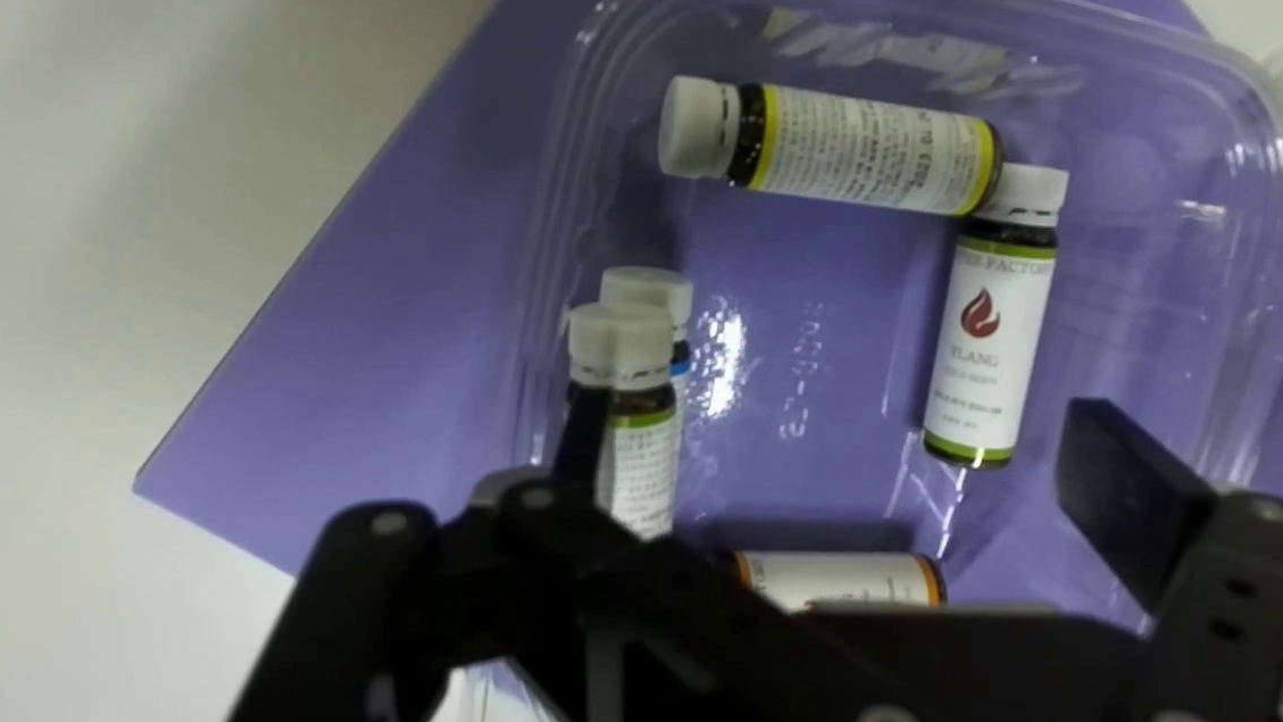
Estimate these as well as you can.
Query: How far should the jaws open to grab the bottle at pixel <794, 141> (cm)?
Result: 2.3
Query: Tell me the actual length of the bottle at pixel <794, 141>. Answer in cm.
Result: 8.4
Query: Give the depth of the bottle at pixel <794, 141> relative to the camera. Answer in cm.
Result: 18.6
